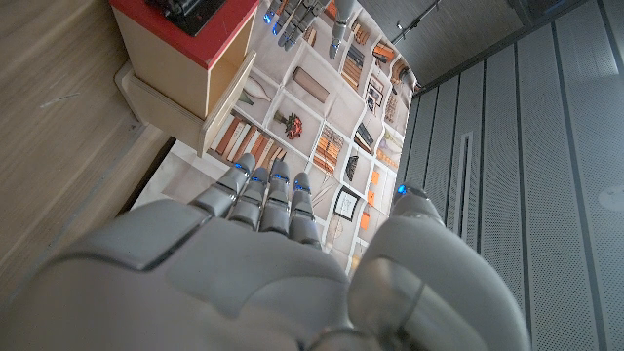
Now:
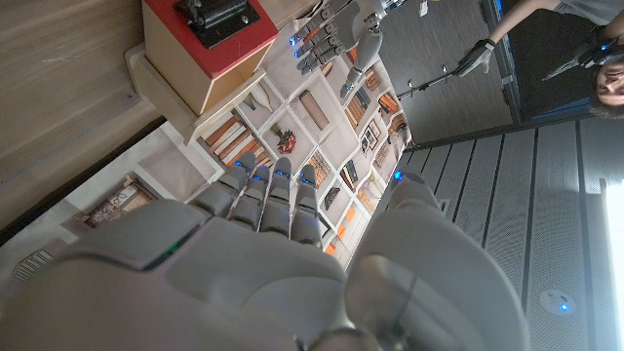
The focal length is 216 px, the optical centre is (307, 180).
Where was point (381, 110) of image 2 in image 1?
[378, 62]
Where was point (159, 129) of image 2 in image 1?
[171, 152]
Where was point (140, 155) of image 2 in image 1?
[161, 184]
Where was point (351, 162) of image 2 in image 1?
[362, 125]
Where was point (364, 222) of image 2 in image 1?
[391, 182]
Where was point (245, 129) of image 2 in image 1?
[249, 126]
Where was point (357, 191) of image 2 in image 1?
[376, 153]
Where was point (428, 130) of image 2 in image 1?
[431, 67]
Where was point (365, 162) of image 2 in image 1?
[376, 121]
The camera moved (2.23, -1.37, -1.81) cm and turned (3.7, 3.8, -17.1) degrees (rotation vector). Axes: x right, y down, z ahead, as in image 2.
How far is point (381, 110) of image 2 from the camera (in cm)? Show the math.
In image 1: (378, 62)
Lens distortion: small, but non-square pixels can throw off triangulation
Estimated depth ≈ 119.0 cm
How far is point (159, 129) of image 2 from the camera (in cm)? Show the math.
In image 1: (171, 152)
Lens distortion: small
Without the rotation = (171, 152) rotated by (-3.7, -3.8, 17.1) degrees = (165, 123)
Parallax in x = 165 - 159 = 6 px, too small to triangulate
Estimated depth ≈ 57.3 cm
